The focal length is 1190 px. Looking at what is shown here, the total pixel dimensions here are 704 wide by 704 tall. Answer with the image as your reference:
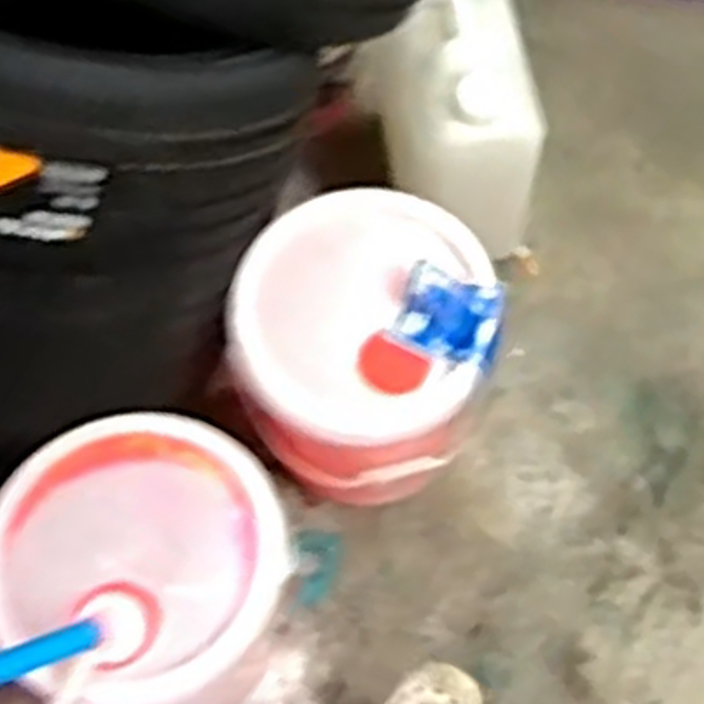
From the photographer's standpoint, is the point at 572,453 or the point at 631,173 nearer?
the point at 572,453

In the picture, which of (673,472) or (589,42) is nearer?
(673,472)

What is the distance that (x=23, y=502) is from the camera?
1217mm

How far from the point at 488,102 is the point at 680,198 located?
1.615 feet

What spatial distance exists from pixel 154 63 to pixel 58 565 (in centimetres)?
50.0

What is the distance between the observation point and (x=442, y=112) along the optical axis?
143.4cm

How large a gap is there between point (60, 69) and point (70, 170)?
0.086 meters

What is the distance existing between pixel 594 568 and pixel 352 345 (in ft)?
1.633

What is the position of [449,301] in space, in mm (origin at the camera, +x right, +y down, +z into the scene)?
(111, -58, 1343)

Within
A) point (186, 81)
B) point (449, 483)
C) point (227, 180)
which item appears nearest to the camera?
point (186, 81)

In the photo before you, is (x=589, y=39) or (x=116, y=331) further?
(x=589, y=39)

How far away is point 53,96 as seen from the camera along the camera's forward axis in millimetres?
1022

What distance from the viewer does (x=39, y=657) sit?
1050 mm

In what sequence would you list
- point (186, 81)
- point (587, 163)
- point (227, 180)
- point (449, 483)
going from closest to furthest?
1. point (186, 81)
2. point (227, 180)
3. point (449, 483)
4. point (587, 163)

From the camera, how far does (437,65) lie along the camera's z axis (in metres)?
1.479

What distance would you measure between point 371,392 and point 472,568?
14.39 inches

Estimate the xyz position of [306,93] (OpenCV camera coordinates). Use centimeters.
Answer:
(-4.6, -26.3, 121.1)

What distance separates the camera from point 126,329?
1.298m

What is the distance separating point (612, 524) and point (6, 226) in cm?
92.0

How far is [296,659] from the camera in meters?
1.506

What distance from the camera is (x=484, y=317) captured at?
4.359 ft

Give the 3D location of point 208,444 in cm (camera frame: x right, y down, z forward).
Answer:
(-14.8, 9.6, 125.1)

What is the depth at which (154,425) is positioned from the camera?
125.9 centimetres
